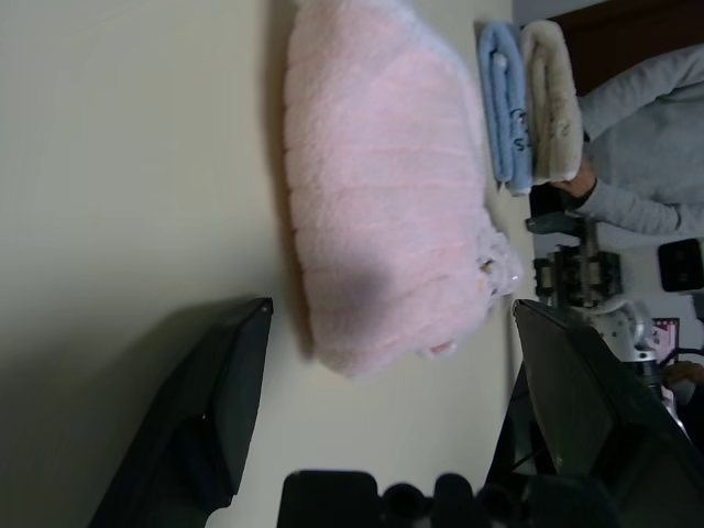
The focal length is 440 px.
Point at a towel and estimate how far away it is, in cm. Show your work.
Pixel: (502, 65)
Opposite edges: (486, 110), (525, 106)
Size in pixels = sqrt((525 - 486)^2 + (110 - 106)^2) = 39 px
Actual size: about 3.9 cm
Depth = focal length * actual size / size in pixels = 440 * 3.9 / 39 = 44.0 cm
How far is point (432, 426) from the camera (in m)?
0.258
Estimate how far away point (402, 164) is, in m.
0.152
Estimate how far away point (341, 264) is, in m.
0.138
